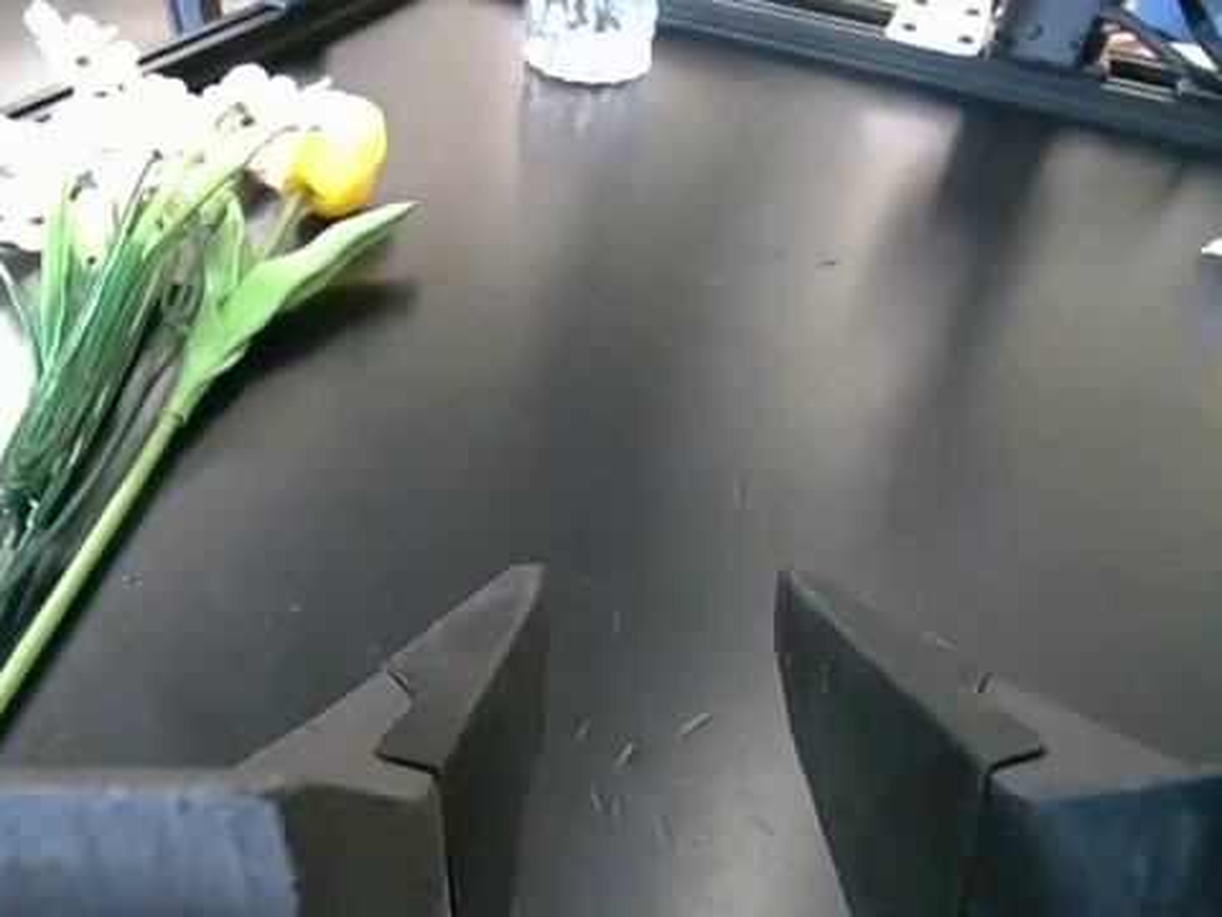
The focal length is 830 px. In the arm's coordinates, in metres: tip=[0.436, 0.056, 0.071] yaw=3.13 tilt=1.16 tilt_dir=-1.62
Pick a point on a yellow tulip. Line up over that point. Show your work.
Yellow tulip: pixel (339, 156)
Going straight down, the gripper lands at: (623, 844)
Gap right in the image ≈ -0.101 m
Gap up in the image ≈ 0.227 m
Image right, in the arm's axes = (cos(yaw), sin(yaw)) = (cos(3.13), sin(3.13)) = (-1.000, 0.012)
Image up, in the arm's axes = (-sin(yaw), cos(yaw)) = (-0.012, -1.000)
Move = gap right × image right + gap up × image up = -0.101 × (-1.000, 0.012) + 0.227 × (-0.012, -1.000) = (0.098, -0.228) m
Goal = tip + move = (0.436, 0.056) + (0.098, -0.228) = (0.534, -0.172) m
Length of the move = √(0.098² + (-0.228)²) = 0.248 m
Lined up before moving (within 0.02 m)? 0.248 ≥ 0.02, so no
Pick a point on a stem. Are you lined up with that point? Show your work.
Stem: pixel (26, 650)
Going straight down, the gripper lands at: (623, 844)
Gap right in the image ≈ -0.131 m
Gap up in the image ≈ 0.036 m
Image right, in the arm's axes = (cos(yaw), sin(yaw)) = (cos(3.13), sin(3.13)) = (-1.000, 0.012)
Image up, in the arm's axes = (-sin(yaw), cos(yaw)) = (-0.012, -1.000)
Move = gap right × image right + gap up × image up = -0.131 × (-1.000, 0.012) + 0.036 × (-0.012, -1.000) = (0.131, -0.038) m
Goal = tip + move = (0.436, 0.056) + (0.131, -0.038) = (0.567, 0.018) m
Length of the move = √(0.131² + (-0.038)²) = 0.136 m
Lined up (within 0.02 m)? 0.136 ≥ 0.02, so no
